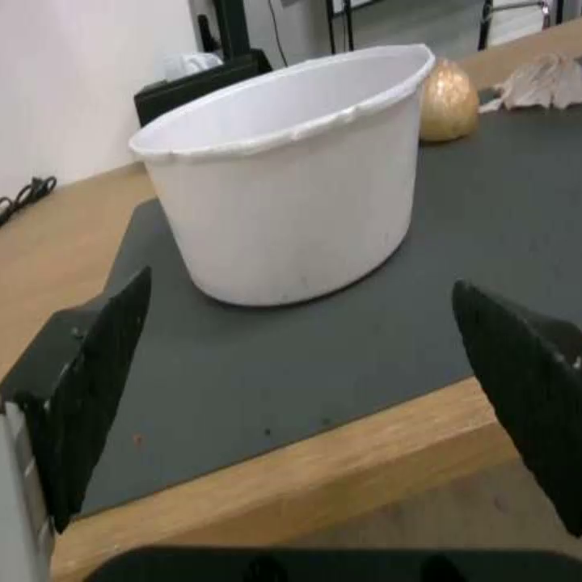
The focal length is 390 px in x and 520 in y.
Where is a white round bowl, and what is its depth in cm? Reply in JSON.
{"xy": [293, 173], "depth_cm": 21.3}
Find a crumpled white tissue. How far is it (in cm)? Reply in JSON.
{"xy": [546, 81], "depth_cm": 44.2}
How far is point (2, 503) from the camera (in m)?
0.060
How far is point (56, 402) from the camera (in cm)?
7.7
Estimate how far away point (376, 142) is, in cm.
22.0
